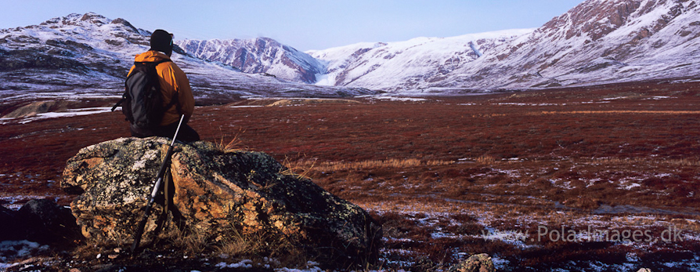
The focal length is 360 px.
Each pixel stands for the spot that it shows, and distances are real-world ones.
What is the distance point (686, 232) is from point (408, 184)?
11476 millimetres

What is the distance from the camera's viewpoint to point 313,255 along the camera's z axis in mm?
5292

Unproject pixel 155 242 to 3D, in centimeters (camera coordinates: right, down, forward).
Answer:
(-289, 158, 530)

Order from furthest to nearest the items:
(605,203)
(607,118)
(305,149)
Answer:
1. (607,118)
2. (305,149)
3. (605,203)

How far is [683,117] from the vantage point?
1818 inches

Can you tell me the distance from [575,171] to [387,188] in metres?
11.0

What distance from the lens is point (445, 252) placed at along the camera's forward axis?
7846 mm

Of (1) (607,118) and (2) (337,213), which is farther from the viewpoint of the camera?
(1) (607,118)

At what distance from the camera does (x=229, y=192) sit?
5.42 metres

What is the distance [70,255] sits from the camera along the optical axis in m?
5.01

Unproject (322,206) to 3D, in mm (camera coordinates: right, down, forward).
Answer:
(-481, 1203, 6206)

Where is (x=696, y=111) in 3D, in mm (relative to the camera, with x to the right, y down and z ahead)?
(49114, -3445, 53621)

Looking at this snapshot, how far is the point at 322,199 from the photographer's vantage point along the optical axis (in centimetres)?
646

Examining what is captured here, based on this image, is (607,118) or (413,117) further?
(413,117)

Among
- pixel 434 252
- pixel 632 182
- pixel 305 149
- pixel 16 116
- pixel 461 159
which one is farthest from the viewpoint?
pixel 16 116

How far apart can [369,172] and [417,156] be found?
7.27 metres

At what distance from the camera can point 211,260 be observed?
4.98 metres

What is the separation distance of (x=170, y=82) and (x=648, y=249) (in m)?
10.6

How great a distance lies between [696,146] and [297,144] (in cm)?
3164

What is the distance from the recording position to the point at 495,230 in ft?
33.9

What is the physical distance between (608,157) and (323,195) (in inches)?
1084

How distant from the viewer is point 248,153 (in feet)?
21.3

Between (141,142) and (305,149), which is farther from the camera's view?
(305,149)
